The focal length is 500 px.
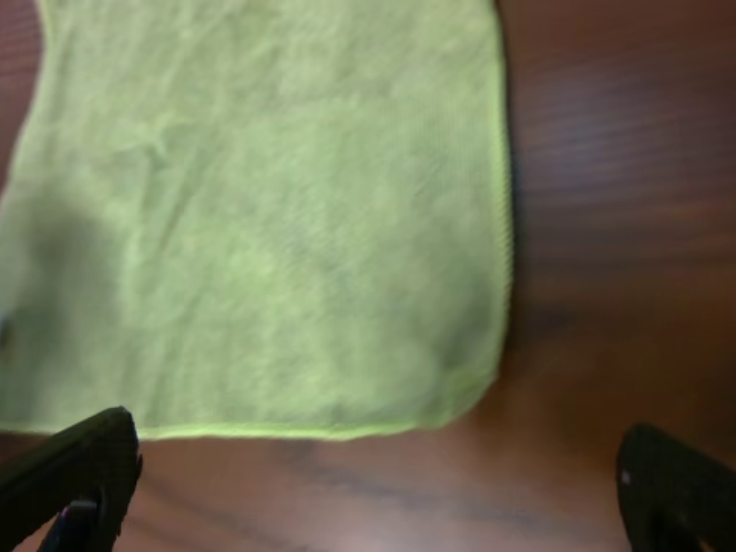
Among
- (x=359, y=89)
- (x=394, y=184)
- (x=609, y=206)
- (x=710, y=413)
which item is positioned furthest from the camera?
(x=359, y=89)

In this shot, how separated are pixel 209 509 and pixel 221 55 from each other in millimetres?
212

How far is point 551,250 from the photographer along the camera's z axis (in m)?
0.16

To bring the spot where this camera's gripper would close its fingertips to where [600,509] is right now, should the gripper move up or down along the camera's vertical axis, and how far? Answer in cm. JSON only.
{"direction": "down", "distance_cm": 3.0}

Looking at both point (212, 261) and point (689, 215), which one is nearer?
point (689, 215)

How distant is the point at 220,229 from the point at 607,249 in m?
0.16

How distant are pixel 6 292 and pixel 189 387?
0.15 metres

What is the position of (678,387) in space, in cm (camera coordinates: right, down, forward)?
(8.6, 3.1, 13.6)

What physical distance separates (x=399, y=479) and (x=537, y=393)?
0.05 meters

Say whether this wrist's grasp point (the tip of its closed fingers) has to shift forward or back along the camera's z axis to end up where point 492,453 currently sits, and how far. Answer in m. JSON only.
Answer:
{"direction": "forward", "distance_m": 0.057}

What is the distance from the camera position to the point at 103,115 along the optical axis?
284mm

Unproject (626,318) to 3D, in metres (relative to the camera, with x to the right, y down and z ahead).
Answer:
(0.077, 0.012, 0.146)

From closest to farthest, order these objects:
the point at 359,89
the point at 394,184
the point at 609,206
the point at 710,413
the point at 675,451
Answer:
1. the point at 675,451
2. the point at 710,413
3. the point at 609,206
4. the point at 394,184
5. the point at 359,89

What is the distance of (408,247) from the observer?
0.18 meters

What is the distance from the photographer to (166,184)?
24.5cm

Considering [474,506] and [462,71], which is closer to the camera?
[474,506]

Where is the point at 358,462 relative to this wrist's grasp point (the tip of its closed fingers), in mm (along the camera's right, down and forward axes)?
(-5, 29, 74)

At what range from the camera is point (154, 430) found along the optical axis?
0.21 meters

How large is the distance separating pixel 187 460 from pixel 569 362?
149 mm

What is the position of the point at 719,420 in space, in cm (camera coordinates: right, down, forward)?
(9.4, 3.9, 13.0)

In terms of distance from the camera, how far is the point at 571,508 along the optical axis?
0.456 feet

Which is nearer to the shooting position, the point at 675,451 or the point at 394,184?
the point at 675,451

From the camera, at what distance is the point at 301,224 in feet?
0.67

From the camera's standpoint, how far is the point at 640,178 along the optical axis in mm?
155

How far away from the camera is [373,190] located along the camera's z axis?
19.4 cm

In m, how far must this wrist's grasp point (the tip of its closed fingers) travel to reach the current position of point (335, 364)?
0.09

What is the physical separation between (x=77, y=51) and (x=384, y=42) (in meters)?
0.22
